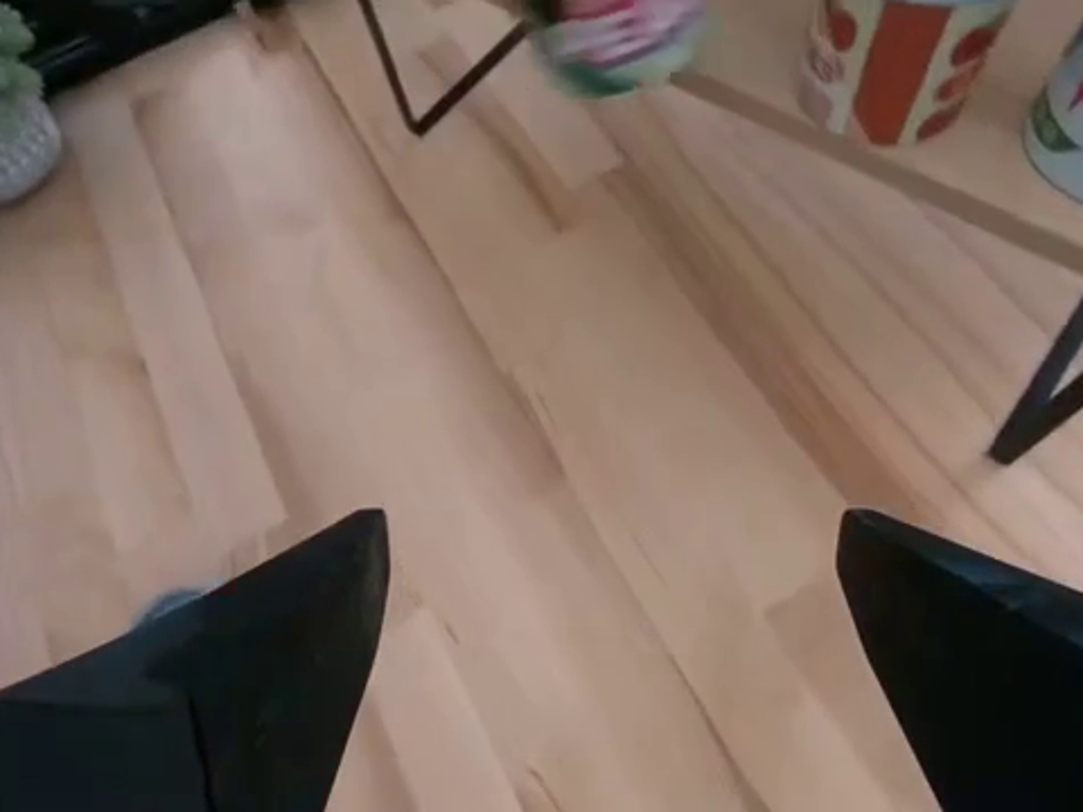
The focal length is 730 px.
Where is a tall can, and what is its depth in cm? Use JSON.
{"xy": [894, 55], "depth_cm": 23.2}
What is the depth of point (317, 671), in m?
0.08
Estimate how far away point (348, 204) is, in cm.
47.7
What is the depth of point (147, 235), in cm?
48.9
